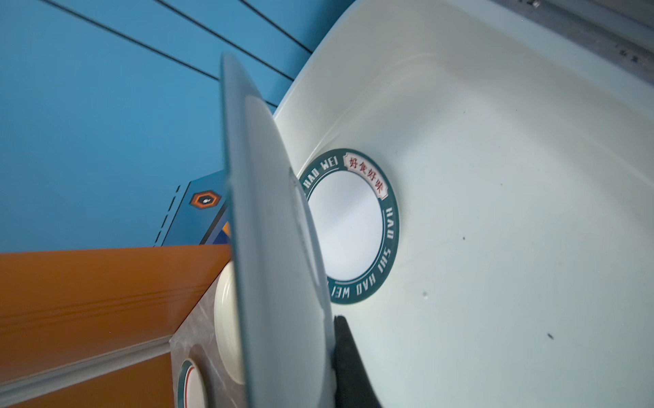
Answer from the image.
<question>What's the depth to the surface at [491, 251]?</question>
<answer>About 0.191 m.</answer>
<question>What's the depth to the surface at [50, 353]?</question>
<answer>About 0.560 m.</answer>
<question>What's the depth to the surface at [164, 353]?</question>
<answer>About 0.807 m.</answer>
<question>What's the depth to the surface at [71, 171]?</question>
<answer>About 0.254 m.</answer>
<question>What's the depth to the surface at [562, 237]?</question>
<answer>About 0.163 m.</answer>
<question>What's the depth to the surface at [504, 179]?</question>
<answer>About 0.189 m.</answer>
